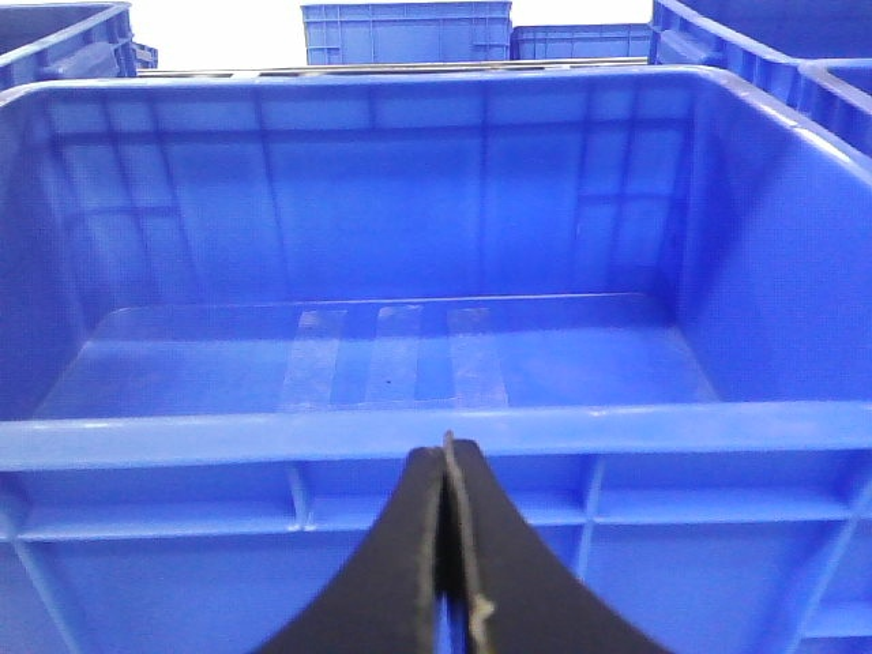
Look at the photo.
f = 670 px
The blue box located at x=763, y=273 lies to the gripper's right.
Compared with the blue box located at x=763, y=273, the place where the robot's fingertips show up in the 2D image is lower.
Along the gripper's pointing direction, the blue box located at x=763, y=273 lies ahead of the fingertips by 20.5 centimetres.
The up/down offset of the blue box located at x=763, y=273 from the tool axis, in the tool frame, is 2.4 centimetres down.
